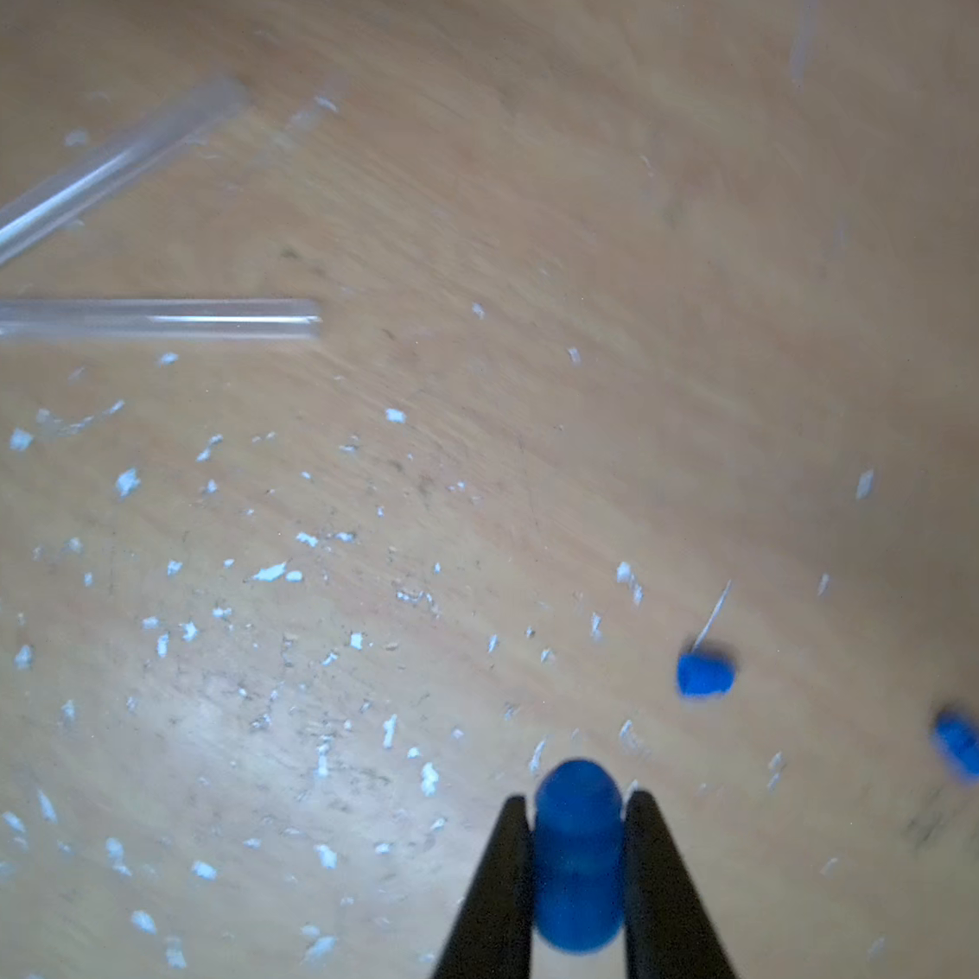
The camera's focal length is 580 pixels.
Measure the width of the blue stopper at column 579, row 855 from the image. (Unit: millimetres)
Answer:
About 12 millimetres.
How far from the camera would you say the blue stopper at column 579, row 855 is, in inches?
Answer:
About 3.2 inches.
